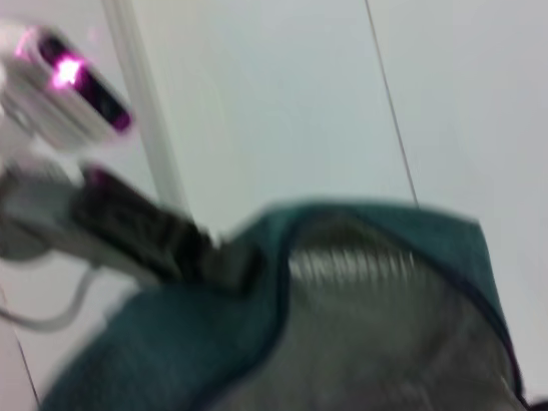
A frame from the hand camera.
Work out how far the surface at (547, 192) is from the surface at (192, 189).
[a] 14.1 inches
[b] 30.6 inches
b
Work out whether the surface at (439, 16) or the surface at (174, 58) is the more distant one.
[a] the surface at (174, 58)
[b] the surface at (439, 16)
a
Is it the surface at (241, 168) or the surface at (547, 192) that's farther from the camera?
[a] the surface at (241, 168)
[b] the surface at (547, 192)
a
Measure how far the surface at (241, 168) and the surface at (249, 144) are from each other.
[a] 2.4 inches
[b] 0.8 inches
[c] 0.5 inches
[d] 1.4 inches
a
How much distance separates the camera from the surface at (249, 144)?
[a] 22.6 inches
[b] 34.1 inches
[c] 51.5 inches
b
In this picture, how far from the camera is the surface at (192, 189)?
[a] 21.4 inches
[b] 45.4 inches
b
